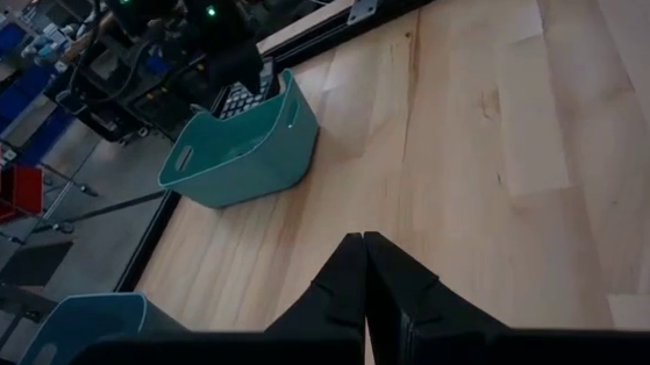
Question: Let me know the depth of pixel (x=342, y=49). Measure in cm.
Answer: about 59.9 cm

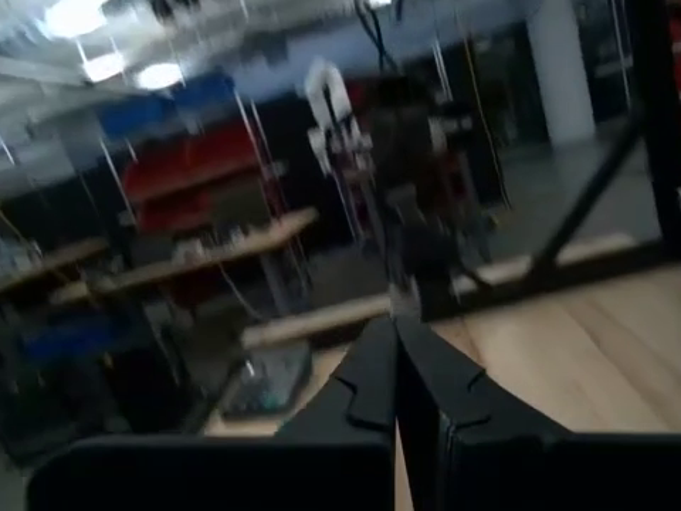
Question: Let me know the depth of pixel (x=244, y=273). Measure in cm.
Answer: about 305.9 cm

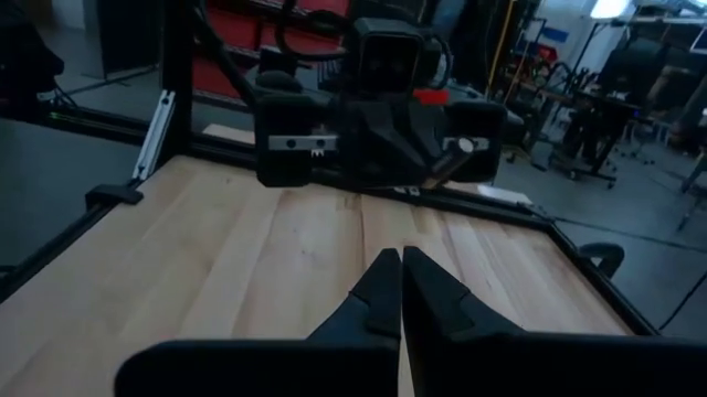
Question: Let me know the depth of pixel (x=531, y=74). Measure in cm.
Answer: about 455.2 cm

